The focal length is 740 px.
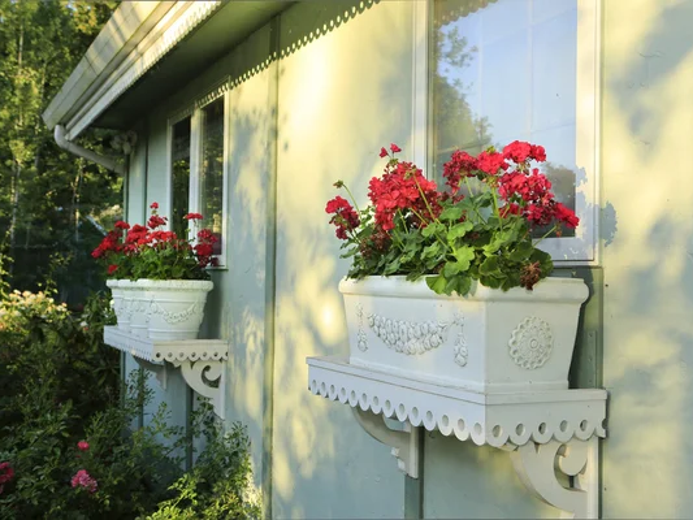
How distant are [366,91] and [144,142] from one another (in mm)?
3962

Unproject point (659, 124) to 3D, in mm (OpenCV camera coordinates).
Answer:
(715, -310, 1697)

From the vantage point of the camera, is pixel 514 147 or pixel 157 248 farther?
pixel 157 248

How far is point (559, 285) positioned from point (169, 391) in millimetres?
4204

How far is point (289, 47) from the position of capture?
145 inches

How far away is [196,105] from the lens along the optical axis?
5.04 metres

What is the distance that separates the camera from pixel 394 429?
2436mm

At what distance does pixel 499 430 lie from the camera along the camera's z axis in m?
1.65

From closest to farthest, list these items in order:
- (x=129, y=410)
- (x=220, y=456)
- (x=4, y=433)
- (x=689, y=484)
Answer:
(x=689, y=484)
(x=220, y=456)
(x=129, y=410)
(x=4, y=433)

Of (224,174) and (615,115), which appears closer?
(615,115)

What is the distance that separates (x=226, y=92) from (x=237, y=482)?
2.27m

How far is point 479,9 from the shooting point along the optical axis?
2.38 metres

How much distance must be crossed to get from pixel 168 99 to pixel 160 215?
90cm

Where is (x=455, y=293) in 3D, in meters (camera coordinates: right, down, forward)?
(0.25, 0.08, 1.73)

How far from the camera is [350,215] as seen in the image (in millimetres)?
2256

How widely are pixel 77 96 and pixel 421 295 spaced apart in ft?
15.5

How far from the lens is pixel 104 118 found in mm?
6414

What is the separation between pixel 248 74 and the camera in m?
4.16

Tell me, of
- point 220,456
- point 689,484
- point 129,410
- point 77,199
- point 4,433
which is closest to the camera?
point 689,484

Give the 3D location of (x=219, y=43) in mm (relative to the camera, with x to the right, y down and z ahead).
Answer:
(-744, -1264, 4308)

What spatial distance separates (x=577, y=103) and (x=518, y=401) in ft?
2.57

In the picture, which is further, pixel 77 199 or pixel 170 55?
pixel 77 199

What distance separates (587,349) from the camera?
6.09ft
